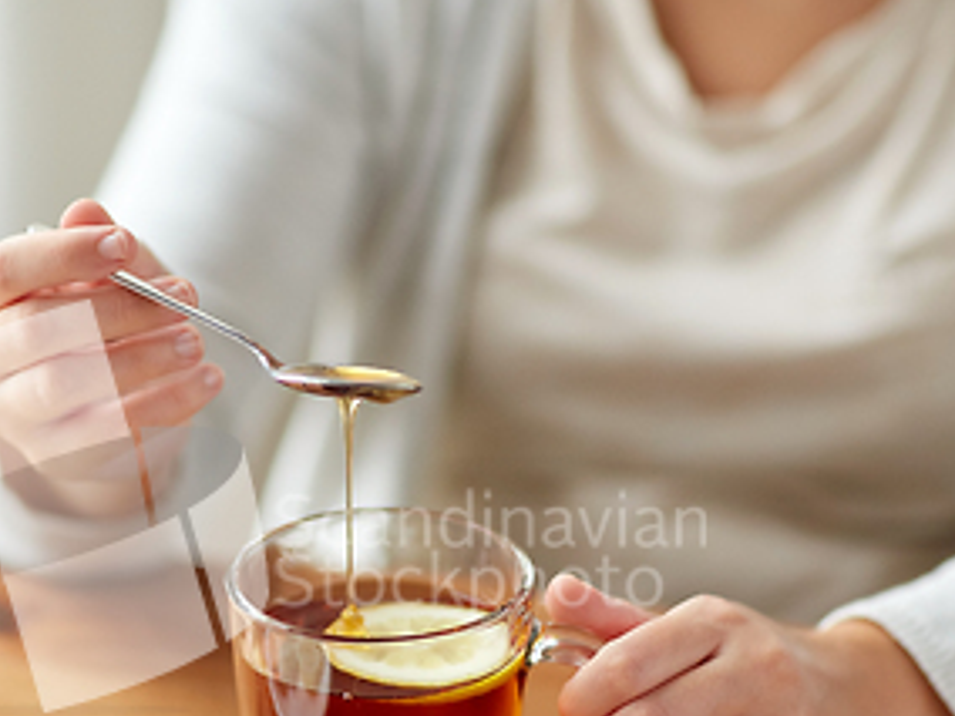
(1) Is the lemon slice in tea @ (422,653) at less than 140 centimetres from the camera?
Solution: yes
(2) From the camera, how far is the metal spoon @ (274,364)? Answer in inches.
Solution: ~28 inches
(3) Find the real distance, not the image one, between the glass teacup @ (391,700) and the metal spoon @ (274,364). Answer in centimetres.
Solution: ~12 centimetres
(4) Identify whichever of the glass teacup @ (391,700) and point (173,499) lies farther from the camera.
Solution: point (173,499)
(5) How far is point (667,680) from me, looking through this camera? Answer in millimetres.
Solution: ~668 millimetres
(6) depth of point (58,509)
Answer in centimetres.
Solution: ~84 centimetres
